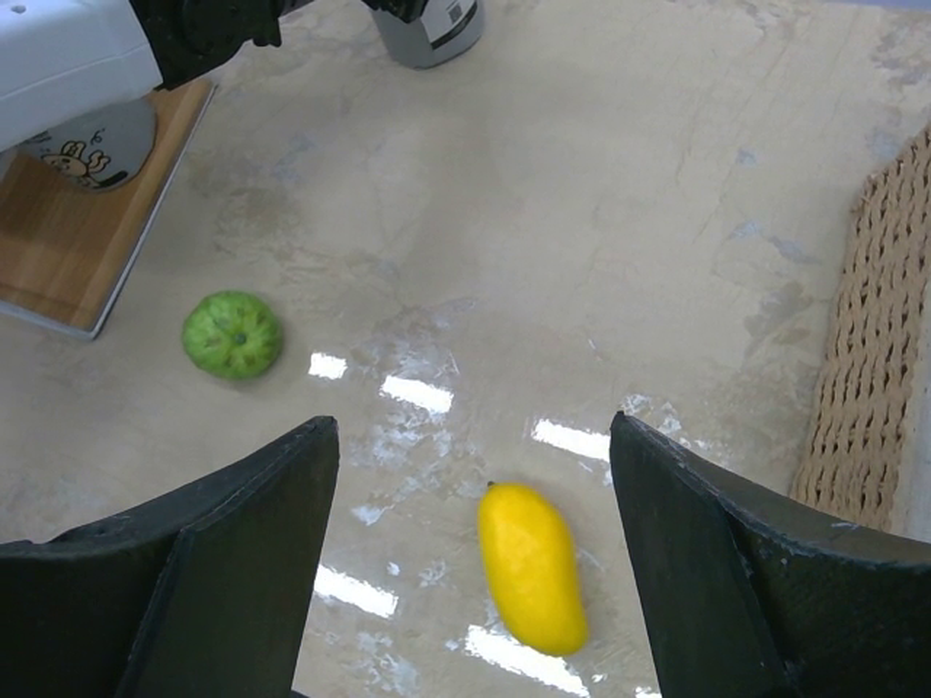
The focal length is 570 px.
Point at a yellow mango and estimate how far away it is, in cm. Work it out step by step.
Location: (525, 538)
Edges: (515, 483), (545, 654)
Apparent size = sqrt((545 - 515)**2 + (654 - 483)**2) = 174 px
Physical size ~ 11.3 cm
Distance from the camera = focal length * physical size / apparent size = 570 * 11.3 / 174 = 37.0 cm
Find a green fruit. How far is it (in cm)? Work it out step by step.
Location: (230, 335)
Edges: (199, 303), (265, 369)
Apparent size = sqrt((265 - 199)**2 + (369 - 303)**2) = 93 px
Physical size ~ 7.3 cm
Distance from the camera = focal length * physical size / apparent size = 570 * 7.3 / 93 = 44.7 cm
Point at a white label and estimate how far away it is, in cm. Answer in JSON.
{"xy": [441, 25], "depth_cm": 52.3}
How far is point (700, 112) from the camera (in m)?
0.51
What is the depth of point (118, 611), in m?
0.06
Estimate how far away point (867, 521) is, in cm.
30.4
